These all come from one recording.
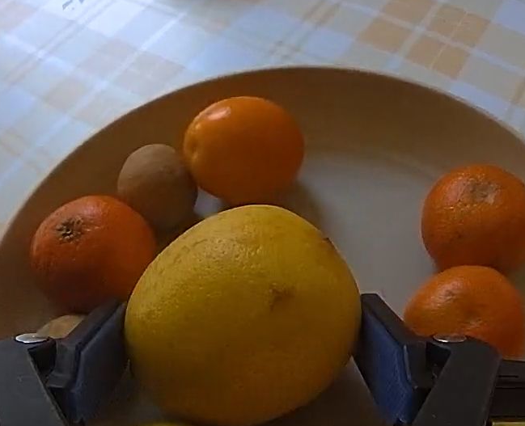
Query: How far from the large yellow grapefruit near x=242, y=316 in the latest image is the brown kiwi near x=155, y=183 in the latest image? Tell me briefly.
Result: Around 9.1 centimetres.
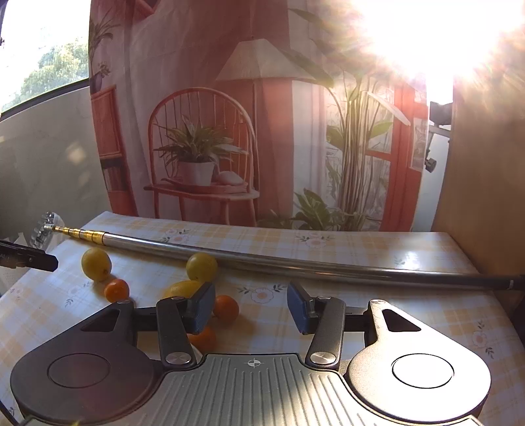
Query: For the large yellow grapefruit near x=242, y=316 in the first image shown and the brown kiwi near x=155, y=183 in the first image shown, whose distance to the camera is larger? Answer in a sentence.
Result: The brown kiwi sits farther back.
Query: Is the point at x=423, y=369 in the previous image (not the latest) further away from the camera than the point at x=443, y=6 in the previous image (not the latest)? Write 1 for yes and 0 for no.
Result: 0
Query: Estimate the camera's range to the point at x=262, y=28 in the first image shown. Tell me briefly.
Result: 27.8 centimetres, roughly.
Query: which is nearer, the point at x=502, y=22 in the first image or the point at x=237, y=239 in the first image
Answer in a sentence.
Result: The point at x=237, y=239 in the first image is nearer the lens.
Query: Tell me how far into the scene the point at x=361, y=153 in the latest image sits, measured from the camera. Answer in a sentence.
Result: It's 60.8 centimetres away.
